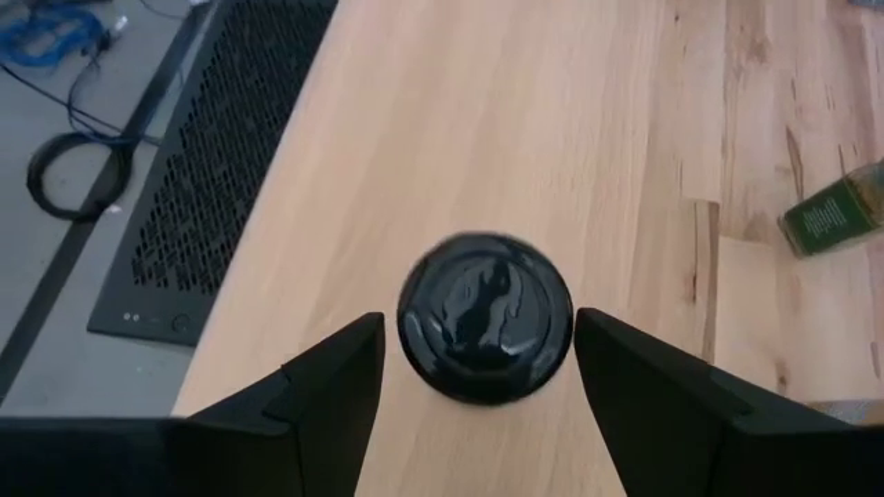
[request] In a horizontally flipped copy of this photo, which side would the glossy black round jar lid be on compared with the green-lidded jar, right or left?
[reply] right
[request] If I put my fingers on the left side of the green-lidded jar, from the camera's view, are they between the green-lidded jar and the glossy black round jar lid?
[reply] yes
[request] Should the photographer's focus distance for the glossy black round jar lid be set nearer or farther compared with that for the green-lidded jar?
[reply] nearer
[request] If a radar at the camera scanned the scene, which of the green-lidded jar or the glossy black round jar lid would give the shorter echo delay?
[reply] the glossy black round jar lid
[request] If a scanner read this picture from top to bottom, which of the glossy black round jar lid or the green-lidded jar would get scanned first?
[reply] the green-lidded jar
